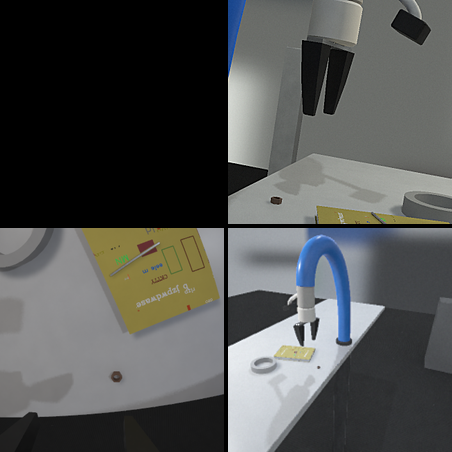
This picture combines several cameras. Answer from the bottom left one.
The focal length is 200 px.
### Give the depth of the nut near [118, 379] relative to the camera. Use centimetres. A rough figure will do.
26 centimetres.

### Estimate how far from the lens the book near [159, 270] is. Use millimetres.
206 millimetres.

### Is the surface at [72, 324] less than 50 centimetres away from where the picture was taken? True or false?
True.

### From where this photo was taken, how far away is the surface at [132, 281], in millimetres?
211 millimetres.

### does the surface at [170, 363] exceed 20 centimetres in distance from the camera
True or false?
True.

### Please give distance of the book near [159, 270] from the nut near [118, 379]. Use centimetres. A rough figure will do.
15 centimetres.

